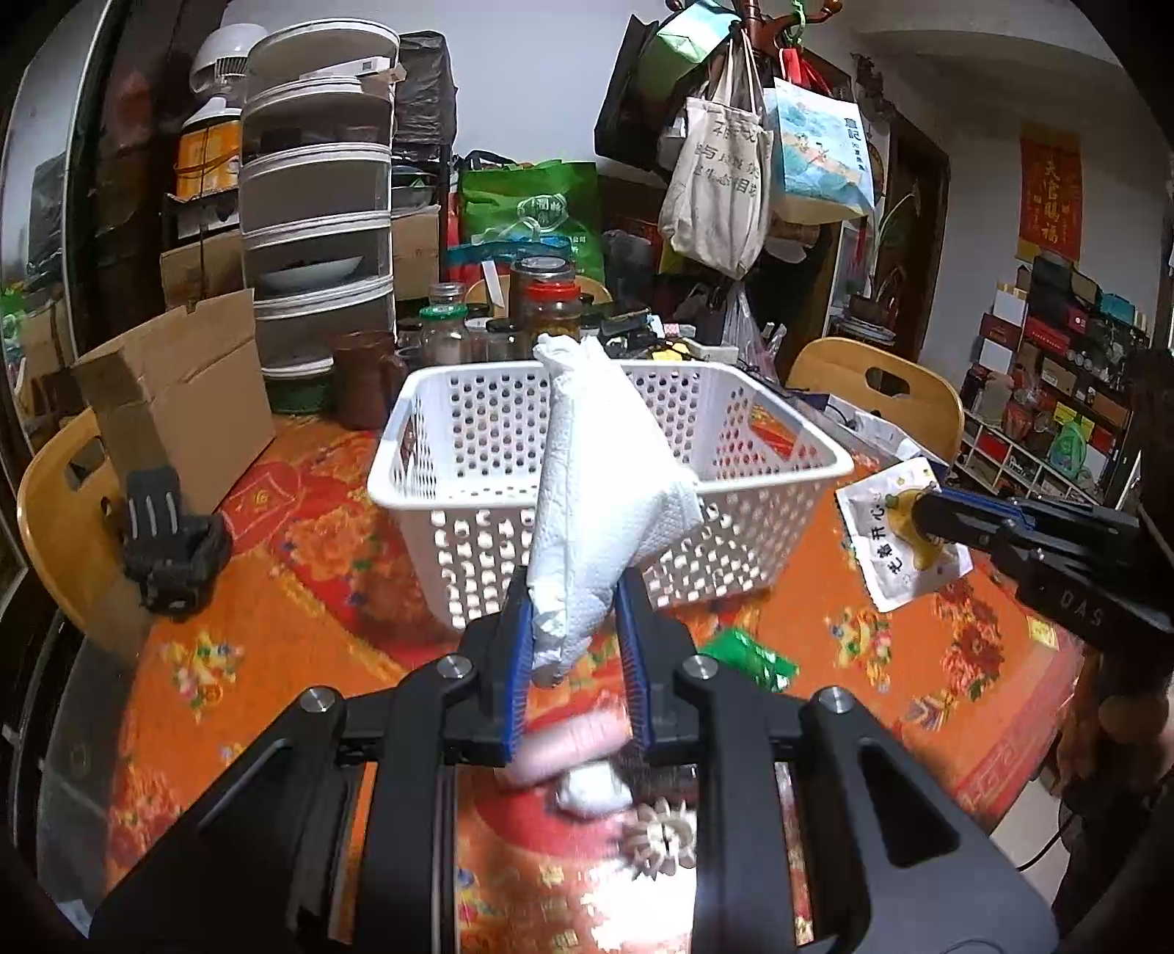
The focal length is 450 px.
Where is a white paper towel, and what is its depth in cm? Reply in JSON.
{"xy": [599, 481], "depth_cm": 10.5}
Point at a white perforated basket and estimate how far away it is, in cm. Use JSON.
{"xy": [456, 507], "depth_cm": 22.5}
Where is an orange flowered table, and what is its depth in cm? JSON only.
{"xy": [243, 624], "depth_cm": 27.3}
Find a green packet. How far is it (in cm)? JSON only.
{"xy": [749, 657], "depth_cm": 27.0}
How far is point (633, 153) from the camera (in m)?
0.933
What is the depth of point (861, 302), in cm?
208.2
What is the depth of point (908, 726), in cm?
21.2
